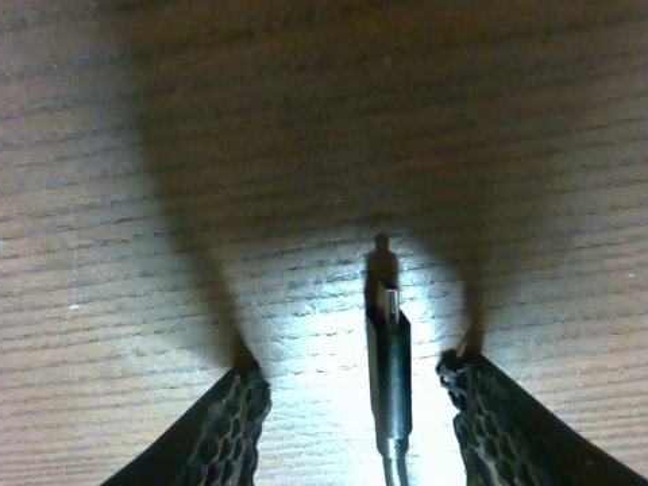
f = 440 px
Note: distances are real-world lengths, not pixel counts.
Pixel <111, 197> lies at a distance from pixel <85, 369> of about 44 millimeters.
The distance between the lens and pixel <520, 274> is 82 millimeters.
Pixel <85, 369> has a depth from the camera of 98 millimeters.
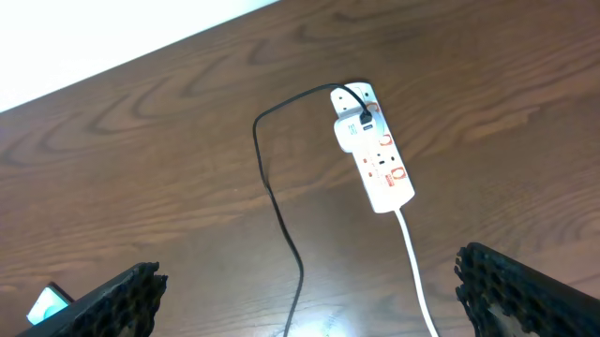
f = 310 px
Pixel <141, 48> lies at a distance from pixel <405, 222> of about 560 millimeters.
The distance between the lens and pixel <405, 222> is 463 millimeters.
Pixel <141, 48> has a depth from the camera of 565 millimeters.
